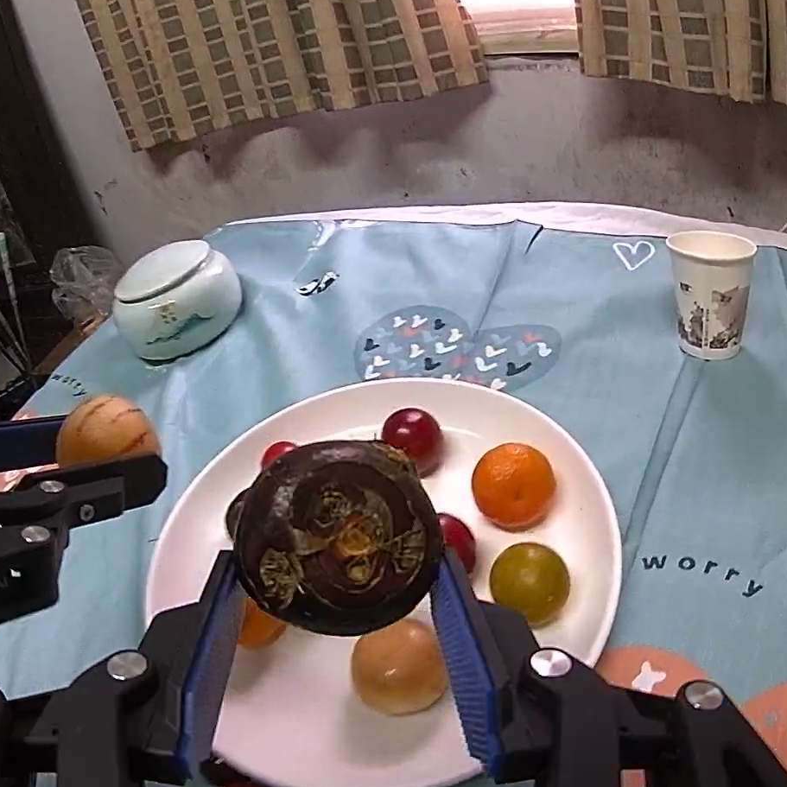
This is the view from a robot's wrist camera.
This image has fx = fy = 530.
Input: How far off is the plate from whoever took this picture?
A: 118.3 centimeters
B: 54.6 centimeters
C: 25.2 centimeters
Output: C: 25.2 centimeters
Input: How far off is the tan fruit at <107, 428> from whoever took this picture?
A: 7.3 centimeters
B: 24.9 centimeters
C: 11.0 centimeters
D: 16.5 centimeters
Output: D: 16.5 centimeters
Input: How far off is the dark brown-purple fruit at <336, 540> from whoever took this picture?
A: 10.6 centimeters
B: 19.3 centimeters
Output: A: 10.6 centimeters
